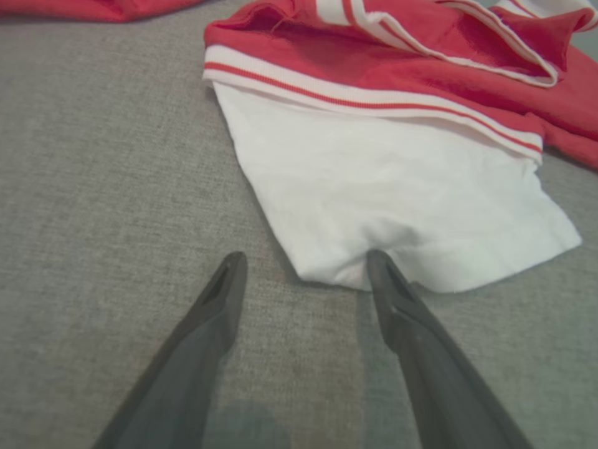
Which is further off, the surface at (432, 47) or the surface at (253, 140)?
=> surface at (432, 47)
Camera-to-white sleeve located at (401, 187) range, in cm?
=> 11.9
How far is the surface at (453, 114) from where the picture was taken, in cm?
=> 13.8
I need the depth offset of the surface at (32, 173) relative to the surface at (38, 315), please. Report lengths in cm.
=> 2.0
Camera-to-surface at (355, 163) range, in cm?
=> 12.0
How far does the camera sit from the surface at (195, 168), in cm?
=> 11.6
What's the straight distance from the white sleeve located at (401, 187) over to the surface at (38, 315), in cm?
=> 12.5
